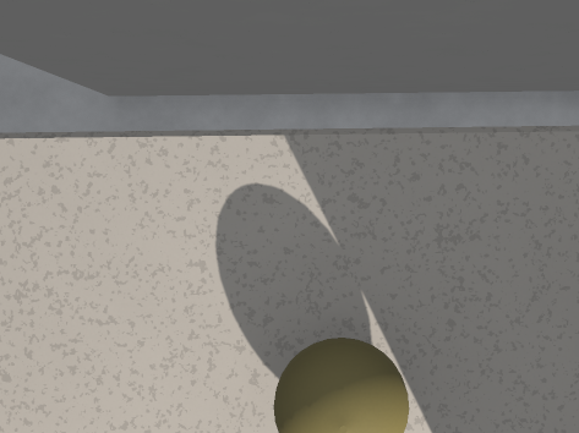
Question: which is nearer, the ball near [340, 406] or the spot at [87, 169]
Answer: the ball near [340, 406]

Question: the spot at [329, 28] further than 10 inches from cam
Answer yes or no.
Answer: yes

Question: Of the two, the spot at [326, 105] and the spot at [506, 347], which one is farther back?
Answer: the spot at [326, 105]

Question: I'm wondering how far the spot at [492, 277] is from the spot at [492, 400].
Answer: 1.6 inches

Question: If I'm looking through this camera, how far away is the spot at [14, 160]?
Answer: 9.0 inches

